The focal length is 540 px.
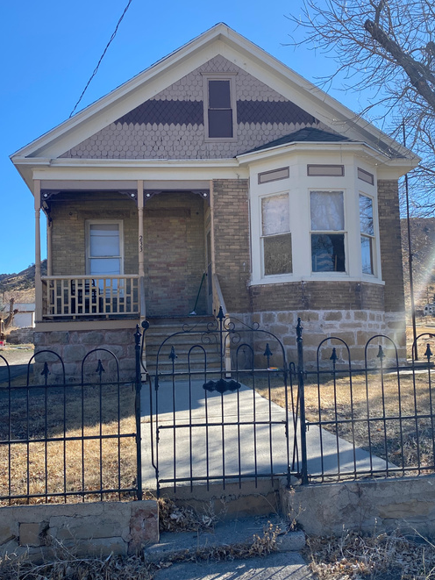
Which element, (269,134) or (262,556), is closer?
(262,556)

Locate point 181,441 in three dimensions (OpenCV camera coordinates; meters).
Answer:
(-0.37, 1.60, 5.75)

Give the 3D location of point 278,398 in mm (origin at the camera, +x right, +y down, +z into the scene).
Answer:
(895, 1596, 7958)

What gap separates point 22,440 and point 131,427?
2141 mm

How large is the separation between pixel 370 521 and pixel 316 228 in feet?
24.9

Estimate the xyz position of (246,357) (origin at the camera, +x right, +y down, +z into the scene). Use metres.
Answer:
(0.59, 1.39, 11.19)

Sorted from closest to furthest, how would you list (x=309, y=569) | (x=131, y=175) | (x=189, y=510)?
(x=309, y=569)
(x=189, y=510)
(x=131, y=175)

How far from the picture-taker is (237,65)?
1230 centimetres

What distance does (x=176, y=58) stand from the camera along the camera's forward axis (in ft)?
38.7

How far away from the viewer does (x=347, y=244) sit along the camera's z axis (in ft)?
36.5

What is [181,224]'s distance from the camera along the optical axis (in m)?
13.7

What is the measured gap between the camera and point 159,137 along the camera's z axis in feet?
38.8

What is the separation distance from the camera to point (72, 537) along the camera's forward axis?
13.0 feet

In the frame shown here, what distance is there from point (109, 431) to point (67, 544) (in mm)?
2237

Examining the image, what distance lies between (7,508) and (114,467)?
1139 millimetres

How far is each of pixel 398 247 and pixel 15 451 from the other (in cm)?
950

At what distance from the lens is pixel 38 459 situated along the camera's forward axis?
17.4 ft

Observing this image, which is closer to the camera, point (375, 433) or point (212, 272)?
point (375, 433)

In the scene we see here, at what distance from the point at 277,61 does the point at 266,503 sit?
1026 centimetres

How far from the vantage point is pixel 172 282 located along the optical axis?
1348cm

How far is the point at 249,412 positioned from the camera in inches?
267

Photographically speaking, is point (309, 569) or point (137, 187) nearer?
point (309, 569)

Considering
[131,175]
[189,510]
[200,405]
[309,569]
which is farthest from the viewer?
[131,175]
